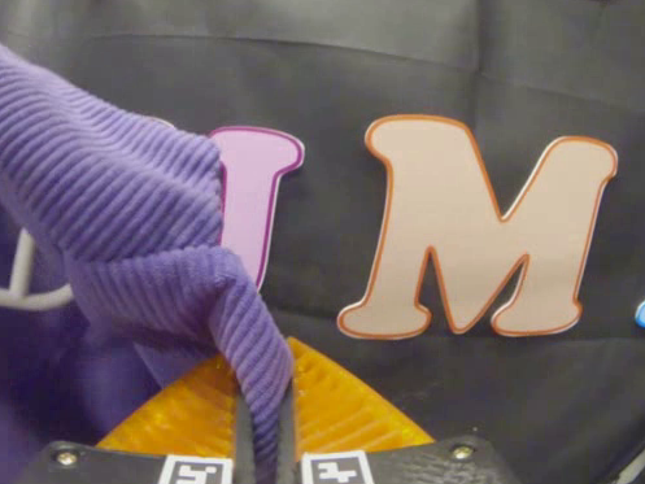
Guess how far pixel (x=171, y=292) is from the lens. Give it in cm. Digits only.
10.5

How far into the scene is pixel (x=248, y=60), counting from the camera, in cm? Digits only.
46.3

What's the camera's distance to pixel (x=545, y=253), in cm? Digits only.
47.7

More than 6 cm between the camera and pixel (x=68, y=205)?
Yep.

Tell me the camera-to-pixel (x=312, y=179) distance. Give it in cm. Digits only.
47.9

